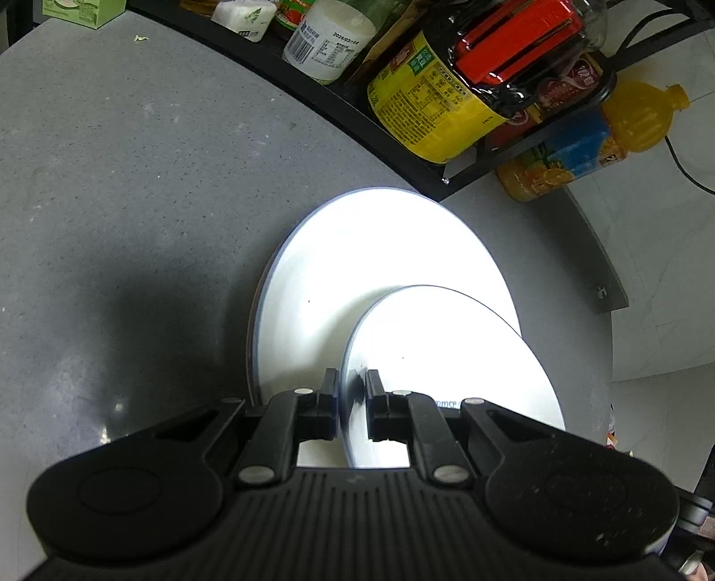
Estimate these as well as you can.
Report the point-to-point distance between the white-labelled jar at <328, 38> and the red handle at <514, 43>. (in mm)
Close to 123 millimeters.
Which of the red handle at <514, 43> and the white-labelled jar at <328, 38> is at the front, depth-wise?
Going with the red handle.
Which object has the greater depth, point <502, 102> or point <541, 166>?
Point <541, 166>.
Is point <167, 544> nearer to the point the photo was taken from than point <420, 170>?
Yes
Identify the one closer to the camera: point <315, 433> or point <208, 494>.
Point <208, 494>, by the look of it.
